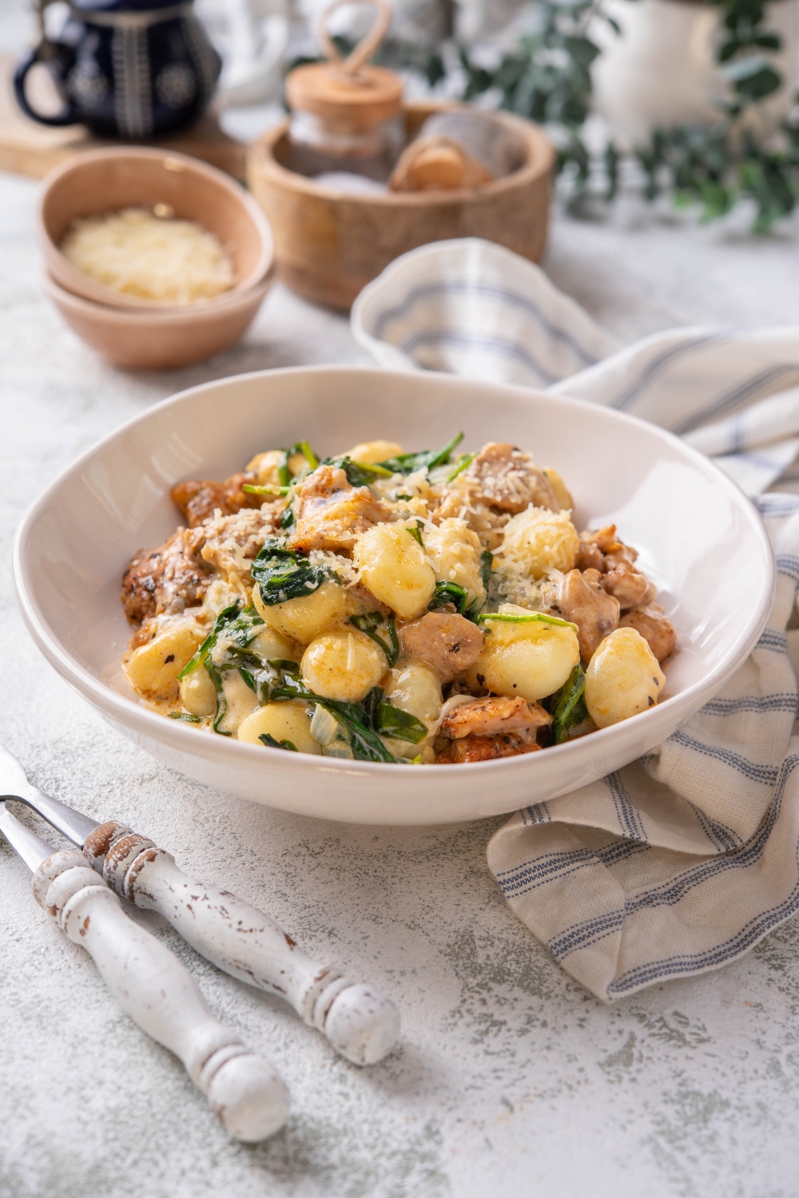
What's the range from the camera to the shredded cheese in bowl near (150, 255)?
25.5 inches.
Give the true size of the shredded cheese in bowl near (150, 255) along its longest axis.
2.7 inches.
